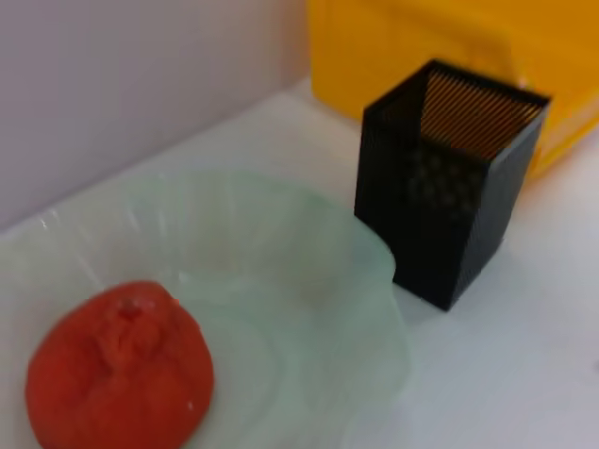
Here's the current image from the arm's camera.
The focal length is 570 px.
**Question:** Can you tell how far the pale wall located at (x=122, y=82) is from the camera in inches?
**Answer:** 16.1 inches

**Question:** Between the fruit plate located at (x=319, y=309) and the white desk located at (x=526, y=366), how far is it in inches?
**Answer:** 4.5 inches

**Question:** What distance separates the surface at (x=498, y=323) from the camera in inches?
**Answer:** 12.9 inches

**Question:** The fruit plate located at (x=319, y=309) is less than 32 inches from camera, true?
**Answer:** yes

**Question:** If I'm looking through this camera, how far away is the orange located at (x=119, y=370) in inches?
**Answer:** 9.5 inches

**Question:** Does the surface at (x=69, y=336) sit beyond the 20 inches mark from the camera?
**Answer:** no

